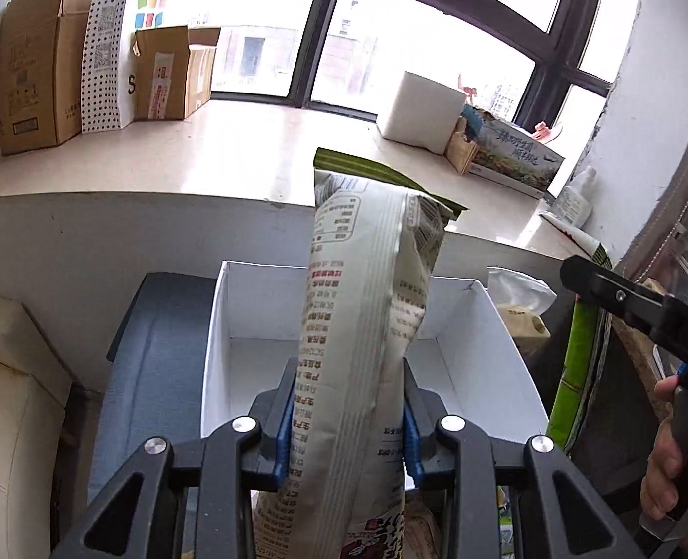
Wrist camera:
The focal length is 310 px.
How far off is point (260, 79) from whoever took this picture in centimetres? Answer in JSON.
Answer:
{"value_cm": 69.1}
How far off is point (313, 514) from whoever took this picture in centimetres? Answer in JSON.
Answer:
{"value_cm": 7.1}
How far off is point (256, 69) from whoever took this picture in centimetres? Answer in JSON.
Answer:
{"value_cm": 66.7}
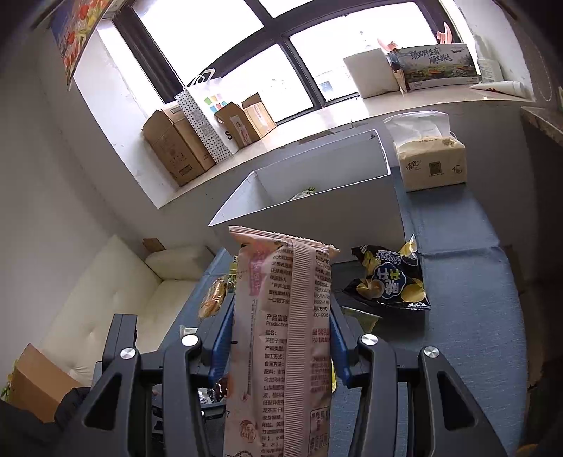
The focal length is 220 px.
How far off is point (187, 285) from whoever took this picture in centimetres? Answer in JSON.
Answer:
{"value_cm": 105.4}
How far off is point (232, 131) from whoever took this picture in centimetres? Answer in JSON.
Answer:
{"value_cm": 86.3}
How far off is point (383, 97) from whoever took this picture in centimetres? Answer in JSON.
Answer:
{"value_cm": 53.5}
